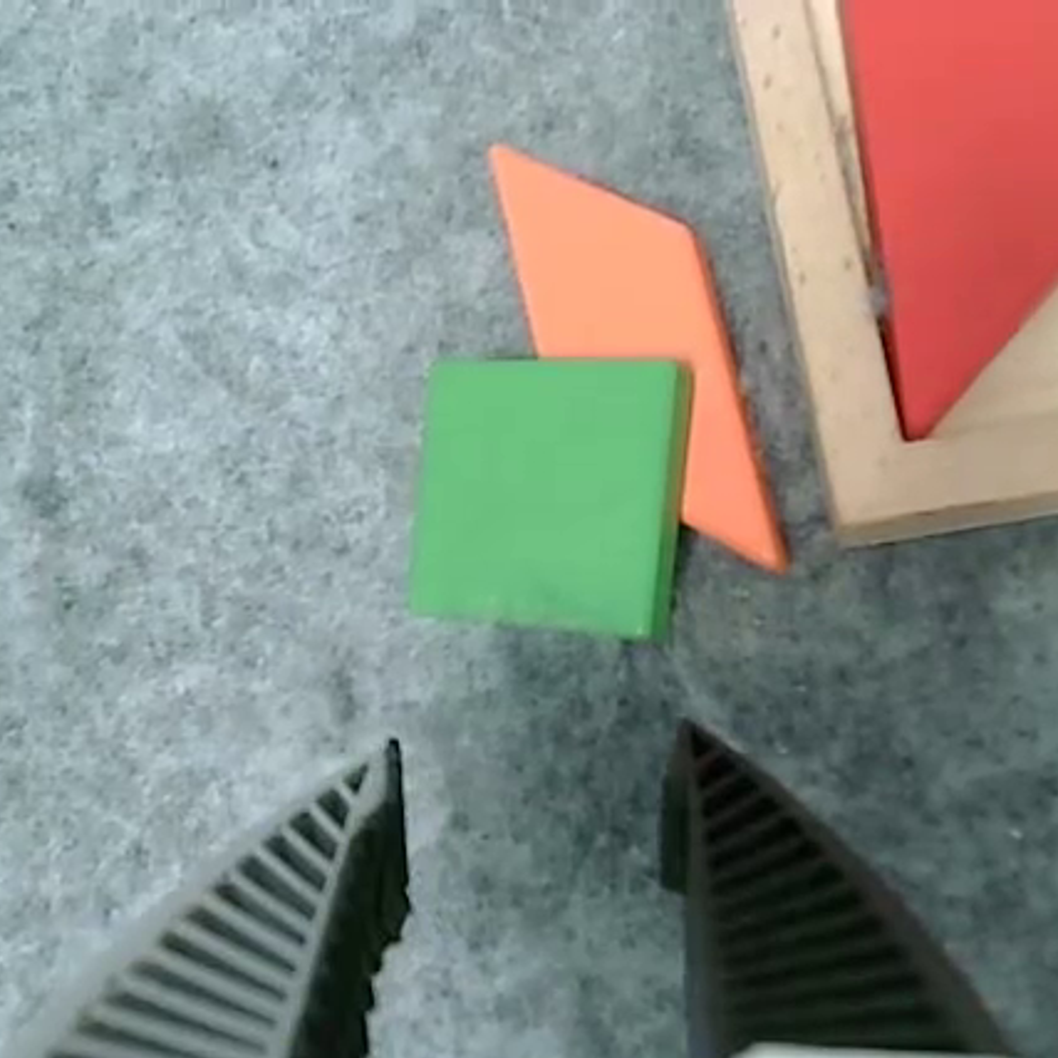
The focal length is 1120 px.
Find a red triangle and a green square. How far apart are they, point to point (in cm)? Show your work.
Red triangle: at (1017, 117), depth ≈ 13.9 cm
Green square: at (553, 457), depth ≈ 14.4 cm
Difference across the image ≈ 7.0 cm
Depth difference = 14.4 - 13.9 = 0.5 cm
Straight-line distance = √(difference across the image² + depth difference²) = √(7.0² + 0.5²) = 7.0 cm
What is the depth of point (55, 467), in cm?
17.4
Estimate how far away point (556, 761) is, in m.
0.15
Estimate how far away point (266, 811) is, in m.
0.15
